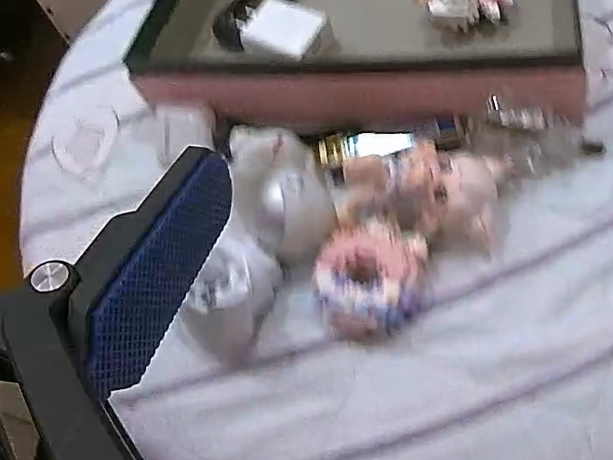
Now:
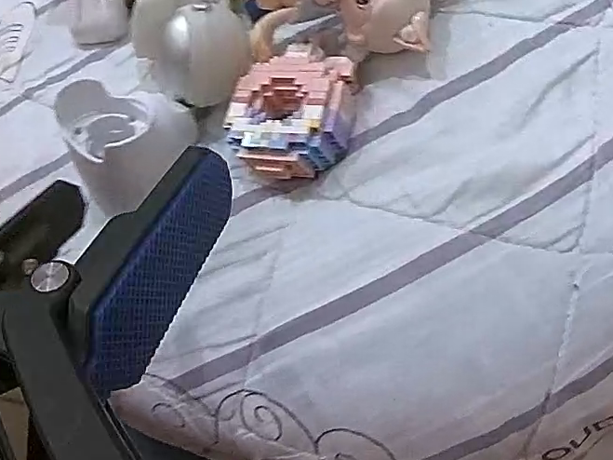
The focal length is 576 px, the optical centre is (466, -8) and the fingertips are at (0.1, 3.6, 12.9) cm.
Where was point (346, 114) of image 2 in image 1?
[417, 286]
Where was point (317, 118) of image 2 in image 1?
[393, 292]
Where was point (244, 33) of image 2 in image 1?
[331, 203]
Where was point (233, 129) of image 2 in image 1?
[320, 290]
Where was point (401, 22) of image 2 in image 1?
[470, 215]
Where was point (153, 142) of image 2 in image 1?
[250, 294]
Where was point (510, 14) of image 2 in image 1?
[562, 209]
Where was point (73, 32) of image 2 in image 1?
[160, 157]
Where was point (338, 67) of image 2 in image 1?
[415, 252]
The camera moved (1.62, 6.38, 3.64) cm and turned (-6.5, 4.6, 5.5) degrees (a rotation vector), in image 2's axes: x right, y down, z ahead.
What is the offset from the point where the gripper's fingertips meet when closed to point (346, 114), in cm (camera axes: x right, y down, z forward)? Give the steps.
Same point in image 1: (417, 286)
Lens distortion: too large to triangulate
Estimated depth ~ 21.8 cm
Right of the camera ~ -4.7 cm
Down from the camera ~ 4.8 cm
Offset = (right, down, depth) - fingertips = (-4.7, 4.8, 21.8) - (0.1, 3.6, 12.9) = (-4.8, 1.2, 8.9) cm
Would closing now pinch that exact spot? no
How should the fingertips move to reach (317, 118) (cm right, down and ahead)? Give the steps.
Same point in image 1: (393, 292)
Lens distortion: too large to triangulate
Estimated depth ~ 20.4 cm
Right of the camera ~ -5.5 cm
Down from the camera ~ 4.7 cm
Offset = (right, down, depth) - fingertips = (-5.5, 4.7, 20.4) - (0.1, 3.6, 12.9) = (-5.6, 1.1, 7.5) cm
Would closing now pinch that exact spot? no
